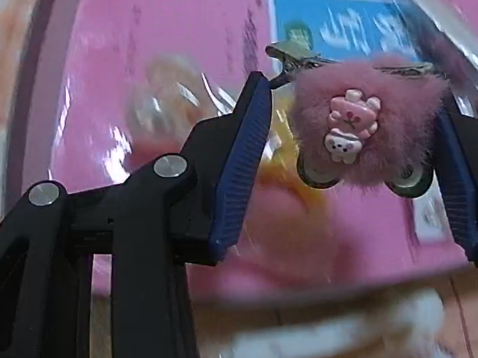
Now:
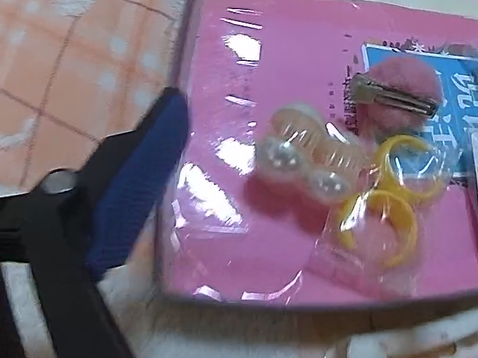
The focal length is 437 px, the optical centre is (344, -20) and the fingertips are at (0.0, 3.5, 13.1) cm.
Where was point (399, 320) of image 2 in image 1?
[310, 315]
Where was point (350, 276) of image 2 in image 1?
[246, 263]
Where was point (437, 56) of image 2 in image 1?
out of view
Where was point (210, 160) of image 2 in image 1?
[87, 125]
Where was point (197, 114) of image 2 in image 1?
[74, 71]
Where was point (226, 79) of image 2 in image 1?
[110, 31]
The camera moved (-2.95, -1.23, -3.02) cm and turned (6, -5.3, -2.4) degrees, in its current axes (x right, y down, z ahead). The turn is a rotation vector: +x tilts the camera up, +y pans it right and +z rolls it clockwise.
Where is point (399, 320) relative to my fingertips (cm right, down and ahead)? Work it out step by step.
Same point in image 1: (310, 315)
Lens distortion: too large to triangulate
Depth by eye ~ 14.3 cm
Right of the camera ~ 2.4 cm
Down from the camera ~ 14.5 cm
From the fingertips = (right, down, depth) - fingertips = (2.4, 14.5, 14.3) - (0.0, 3.5, 13.1) = (2.4, 11.0, 1.2) cm
Would the fingertips close on that exact spot? no
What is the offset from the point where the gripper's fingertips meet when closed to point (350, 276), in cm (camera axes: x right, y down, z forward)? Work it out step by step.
Same point in image 1: (246, 263)
Lens distortion: too large to triangulate
Depth by eye ~ 14.8 cm
Right of the camera ~ 0.3 cm
Down from the camera ~ 12.1 cm
From the fingertips = (right, down, depth) - fingertips = (0.3, 12.1, 14.8) - (0.0, 3.5, 13.1) = (0.3, 8.6, 1.7) cm
Would the fingertips close on that exact spot? no
